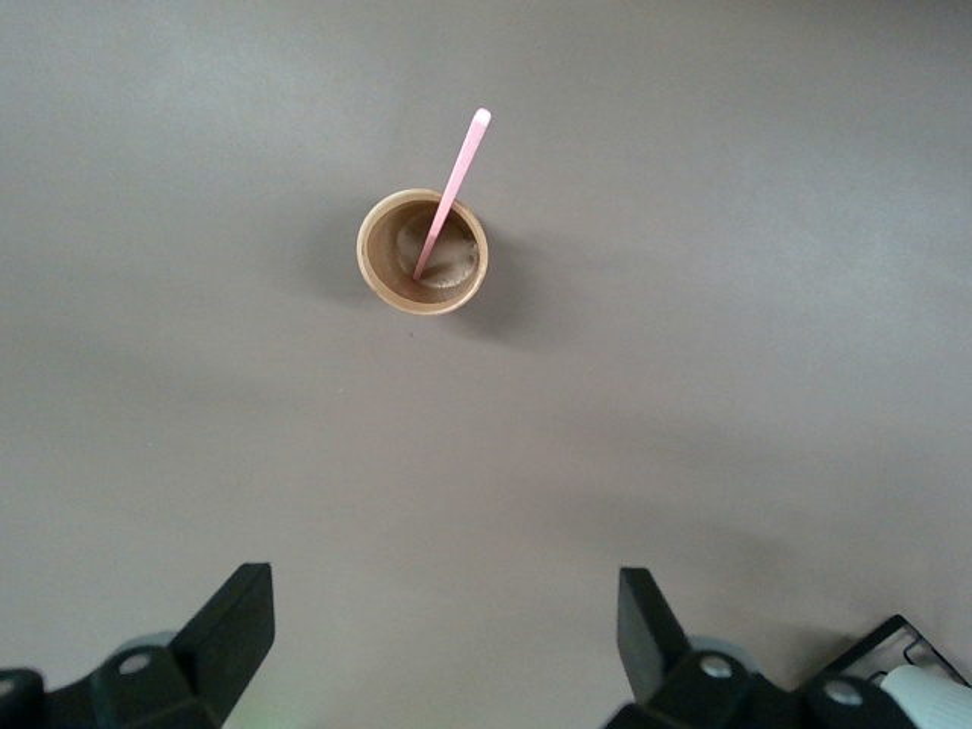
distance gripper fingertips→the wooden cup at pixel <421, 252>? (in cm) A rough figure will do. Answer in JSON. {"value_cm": 32}
